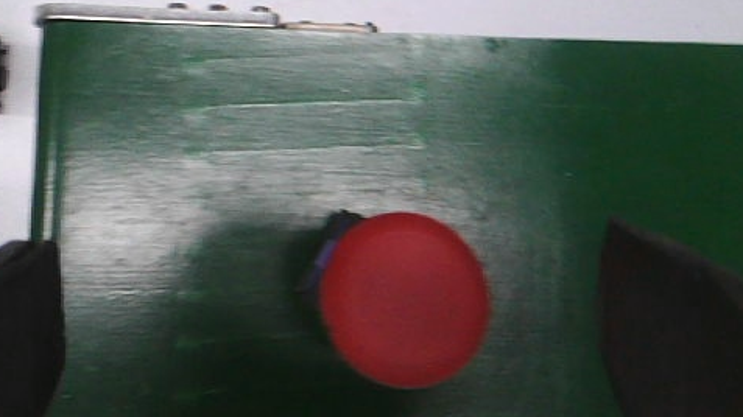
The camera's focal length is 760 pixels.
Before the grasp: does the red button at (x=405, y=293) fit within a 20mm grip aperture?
nope
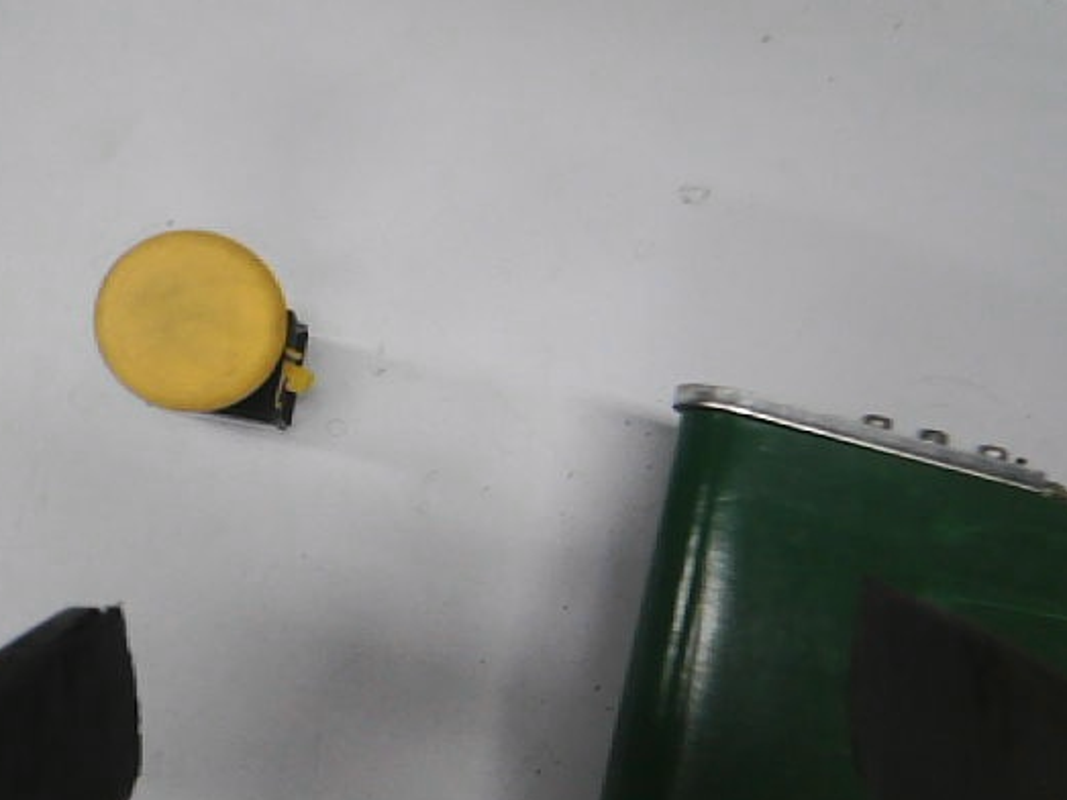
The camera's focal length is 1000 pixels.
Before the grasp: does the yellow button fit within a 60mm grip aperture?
yep
